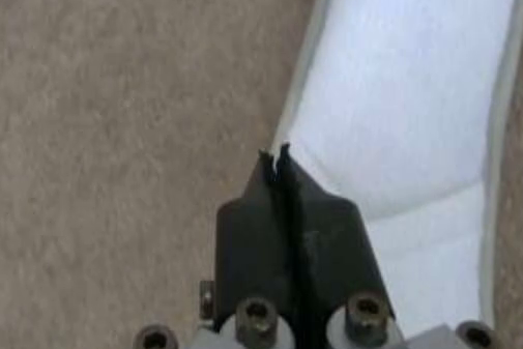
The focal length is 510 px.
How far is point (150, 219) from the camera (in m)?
0.252
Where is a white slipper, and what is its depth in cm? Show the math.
Pixel: (396, 113)
Opposite edges: (293, 80), (508, 104)
Span in the image = sqrt((508 - 293)^2 + (104 - 80)^2) = 216 px
Actual span ≈ 9.1 cm
Distance = focal length * actual span / span in the image = 510 * 9.1 / 216 = 21.5 cm
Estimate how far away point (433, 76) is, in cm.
20.4
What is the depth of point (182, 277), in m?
0.239
